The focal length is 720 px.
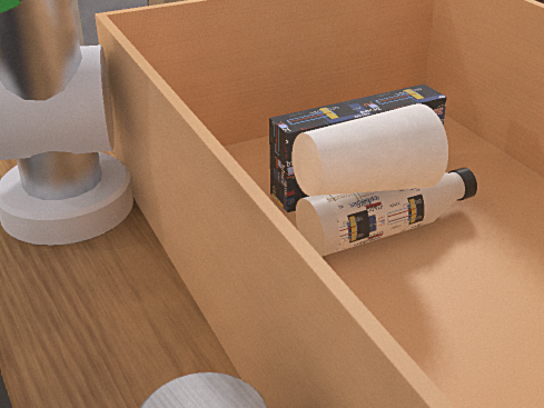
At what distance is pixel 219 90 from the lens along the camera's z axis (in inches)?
30.35

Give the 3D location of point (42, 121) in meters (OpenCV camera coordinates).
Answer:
(-0.192, -0.069, 0.605)

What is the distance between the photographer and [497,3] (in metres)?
0.743

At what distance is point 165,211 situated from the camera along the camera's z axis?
614 mm

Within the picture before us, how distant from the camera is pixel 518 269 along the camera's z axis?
2.029 ft

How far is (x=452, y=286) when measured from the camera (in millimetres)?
601

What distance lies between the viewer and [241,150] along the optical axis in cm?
80.0

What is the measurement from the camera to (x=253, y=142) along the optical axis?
0.815 meters

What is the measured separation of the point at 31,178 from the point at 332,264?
280 millimetres

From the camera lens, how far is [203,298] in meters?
0.568

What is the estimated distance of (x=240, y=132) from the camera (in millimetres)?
810

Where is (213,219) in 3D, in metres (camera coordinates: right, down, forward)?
(-0.040, 0.010, 0.489)

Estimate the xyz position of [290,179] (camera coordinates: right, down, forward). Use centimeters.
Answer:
(1.8, -2.3, 67.6)
